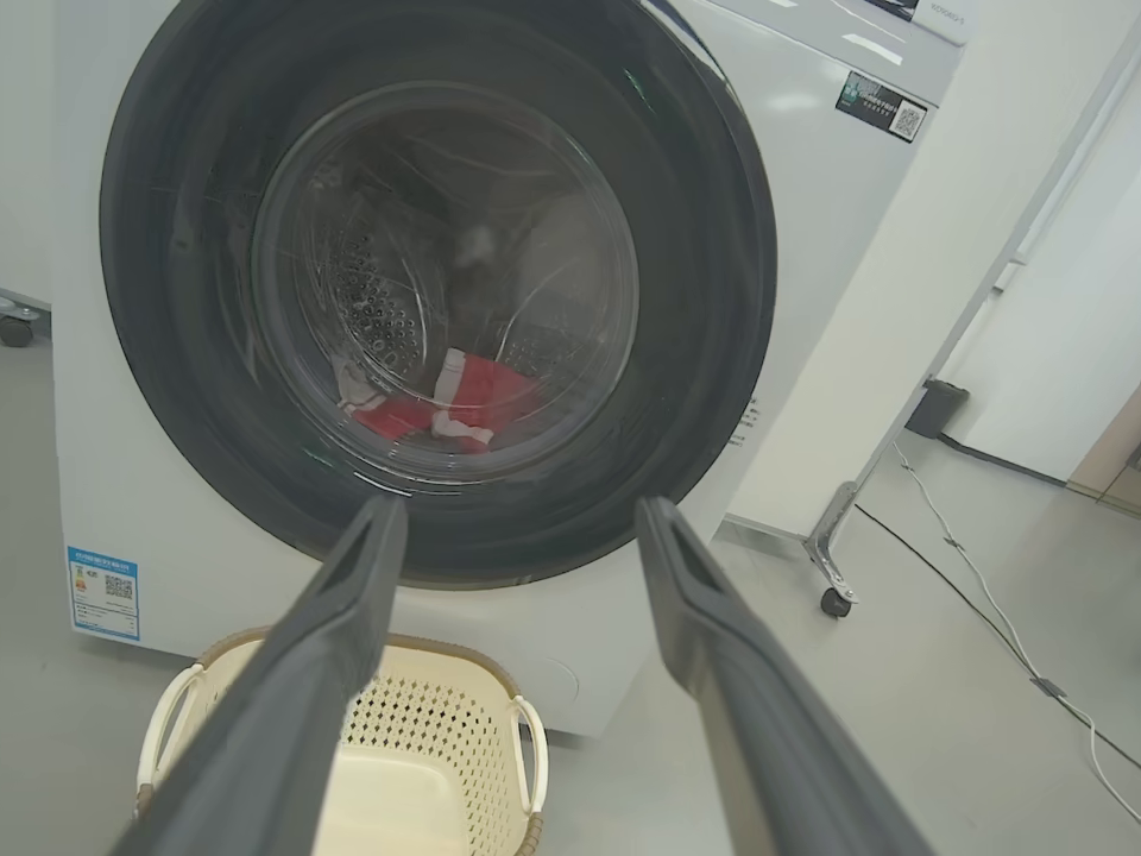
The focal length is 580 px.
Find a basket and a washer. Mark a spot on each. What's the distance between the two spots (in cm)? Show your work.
Basket: pixel (433, 794), depth ≈ 57.3 cm
Washer: pixel (465, 230), depth ≈ 46.3 cm
Offset across the image ≈ 52.2 cm
Depth offset = 57.3 − 46.3 = 11.0 cm
Total distance = √(offset across the image² + depth offset²) = √(52.2² + 11.0²) = 53.3 cm
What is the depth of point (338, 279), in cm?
47.8
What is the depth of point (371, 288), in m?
0.49
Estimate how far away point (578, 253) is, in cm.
44.4
